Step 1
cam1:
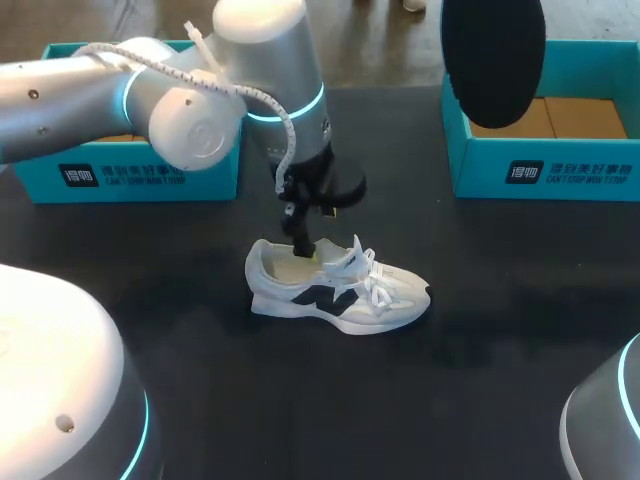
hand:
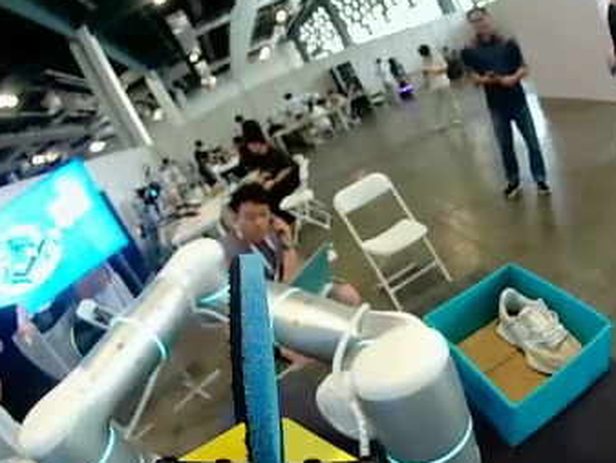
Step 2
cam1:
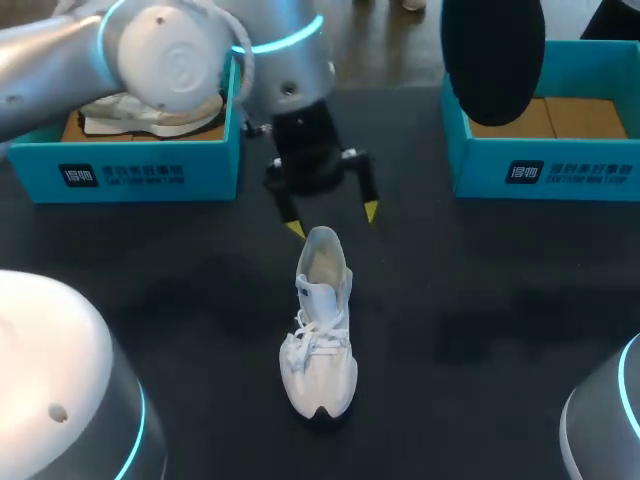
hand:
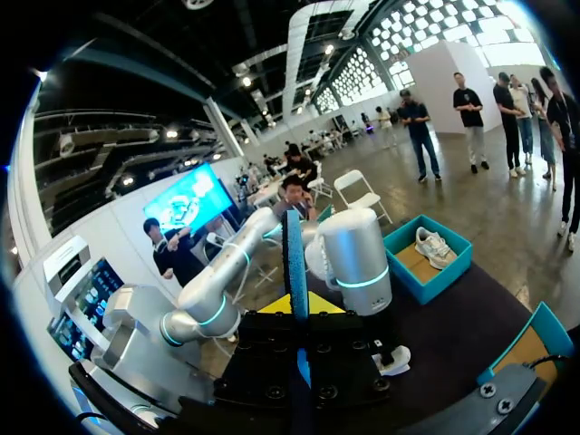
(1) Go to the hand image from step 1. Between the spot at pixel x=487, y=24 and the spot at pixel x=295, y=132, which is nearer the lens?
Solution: the spot at pixel x=487, y=24
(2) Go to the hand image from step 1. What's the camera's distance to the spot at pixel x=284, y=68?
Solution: 7.45 m
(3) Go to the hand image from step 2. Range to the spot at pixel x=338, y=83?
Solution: 6.48 m
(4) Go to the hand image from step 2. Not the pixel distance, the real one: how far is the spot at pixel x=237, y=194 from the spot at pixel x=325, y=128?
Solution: 4.58 m
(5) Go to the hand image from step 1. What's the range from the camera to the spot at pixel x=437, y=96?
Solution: 6.49 m
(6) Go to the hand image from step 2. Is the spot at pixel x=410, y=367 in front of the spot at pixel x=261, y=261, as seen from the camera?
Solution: yes
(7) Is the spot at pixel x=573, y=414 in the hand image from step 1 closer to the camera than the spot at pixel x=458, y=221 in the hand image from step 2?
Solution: yes
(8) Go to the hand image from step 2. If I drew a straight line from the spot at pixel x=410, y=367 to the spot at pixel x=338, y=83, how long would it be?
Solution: 8.90 m
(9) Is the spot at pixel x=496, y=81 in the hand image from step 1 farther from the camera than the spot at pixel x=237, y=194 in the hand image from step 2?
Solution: no
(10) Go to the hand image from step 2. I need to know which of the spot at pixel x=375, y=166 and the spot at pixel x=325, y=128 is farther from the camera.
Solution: the spot at pixel x=325, y=128
